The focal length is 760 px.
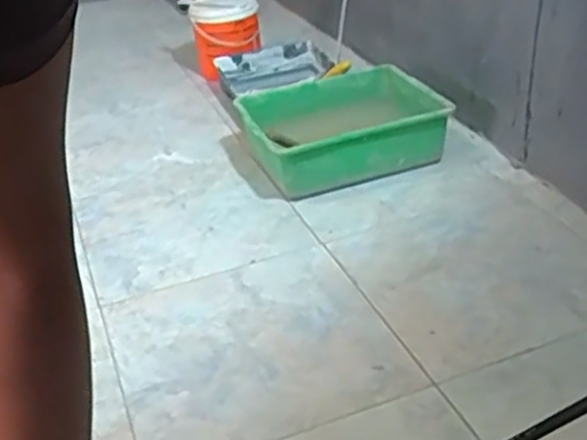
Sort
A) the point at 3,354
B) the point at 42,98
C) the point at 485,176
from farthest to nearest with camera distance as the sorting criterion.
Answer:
the point at 485,176 > the point at 3,354 > the point at 42,98

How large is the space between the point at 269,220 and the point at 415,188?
0.28m

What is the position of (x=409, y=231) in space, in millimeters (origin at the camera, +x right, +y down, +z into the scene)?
(203, 19, 1316)

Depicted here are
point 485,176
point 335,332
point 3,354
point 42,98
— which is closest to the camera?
point 42,98

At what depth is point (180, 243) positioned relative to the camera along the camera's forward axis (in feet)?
4.49

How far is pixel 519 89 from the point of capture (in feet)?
4.85

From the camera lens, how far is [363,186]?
1.47 m

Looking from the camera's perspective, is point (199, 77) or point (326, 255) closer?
point (326, 255)

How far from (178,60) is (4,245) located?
184.9 cm

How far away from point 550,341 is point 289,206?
1.885ft

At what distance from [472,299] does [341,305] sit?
0.20 m

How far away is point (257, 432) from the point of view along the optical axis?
0.96m

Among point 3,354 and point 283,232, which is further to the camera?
point 283,232

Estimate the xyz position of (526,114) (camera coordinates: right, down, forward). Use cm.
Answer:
(45.3, -20.5, 146.9)

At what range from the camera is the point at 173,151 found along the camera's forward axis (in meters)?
1.70

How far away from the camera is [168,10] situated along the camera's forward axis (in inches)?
100.09

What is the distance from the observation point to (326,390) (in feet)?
3.31

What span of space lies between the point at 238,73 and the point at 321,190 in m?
0.62

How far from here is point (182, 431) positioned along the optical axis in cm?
98.0

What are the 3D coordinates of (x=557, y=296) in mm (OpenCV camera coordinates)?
(401, 116, 1147)

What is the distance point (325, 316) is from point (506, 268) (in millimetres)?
311

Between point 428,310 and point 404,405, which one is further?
point 428,310

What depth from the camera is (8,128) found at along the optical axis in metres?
0.37
